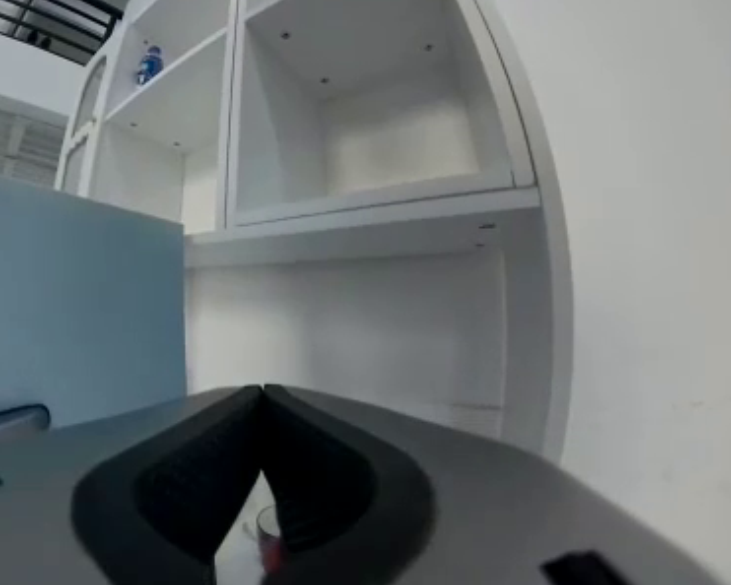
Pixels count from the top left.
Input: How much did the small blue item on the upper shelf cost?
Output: I can't tell its price from the photo.
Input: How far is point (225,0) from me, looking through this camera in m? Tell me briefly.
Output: It's roughly 0.432 m from the lens.
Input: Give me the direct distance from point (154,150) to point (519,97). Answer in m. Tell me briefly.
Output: It's about 0.725 m.
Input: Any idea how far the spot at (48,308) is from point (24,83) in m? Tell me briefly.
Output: I'd say 2.305 m.
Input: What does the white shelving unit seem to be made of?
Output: It seems to be made of white painted or laminated wood.
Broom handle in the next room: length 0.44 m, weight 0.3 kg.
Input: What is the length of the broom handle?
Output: The broom handle is 0.44 m long.
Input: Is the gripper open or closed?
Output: The gripper looks closed, with its fingertips meeting.
